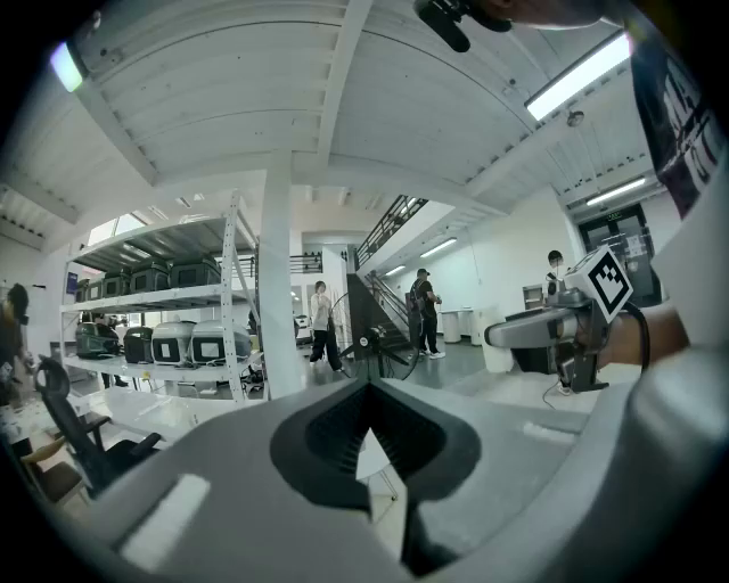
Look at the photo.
Looking through the camera, pixel (x=359, y=179) is about 1.60 m away.
Looking at pixel (x=351, y=230) and pixel (x=440, y=265), the one further back is pixel (x=351, y=230).
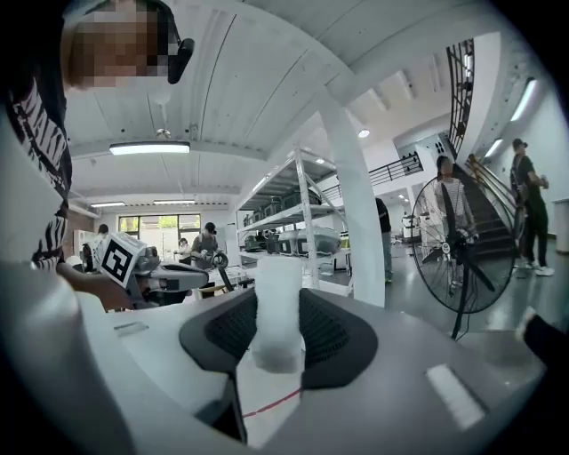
Looking through the camera, pixel (x=196, y=169) is about 2.52 m away.
Looking at pixel (x=376, y=264) and pixel (x=386, y=157), the one further back is pixel (x=386, y=157).
